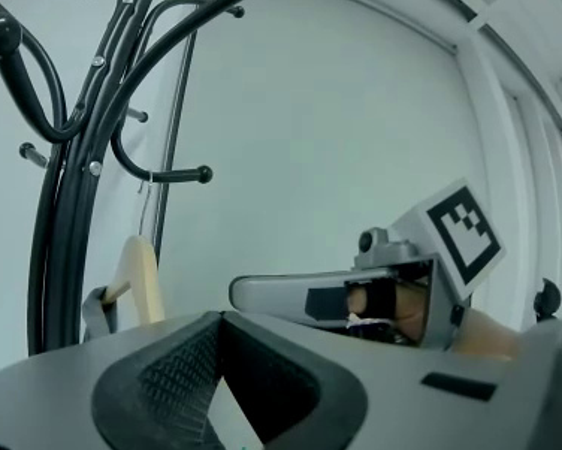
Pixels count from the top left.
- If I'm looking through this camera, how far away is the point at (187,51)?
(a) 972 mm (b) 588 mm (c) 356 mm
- b
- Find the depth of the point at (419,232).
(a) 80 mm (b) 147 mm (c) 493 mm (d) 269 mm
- b
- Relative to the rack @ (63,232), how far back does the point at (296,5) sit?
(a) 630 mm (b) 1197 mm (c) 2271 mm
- a
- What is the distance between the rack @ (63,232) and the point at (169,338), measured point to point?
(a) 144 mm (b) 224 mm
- a
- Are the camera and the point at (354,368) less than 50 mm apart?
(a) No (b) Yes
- a
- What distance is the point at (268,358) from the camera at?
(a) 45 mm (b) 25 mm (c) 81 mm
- c
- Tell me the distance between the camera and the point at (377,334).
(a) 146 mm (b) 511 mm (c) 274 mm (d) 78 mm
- a
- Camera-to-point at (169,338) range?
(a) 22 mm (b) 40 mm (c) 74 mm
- c
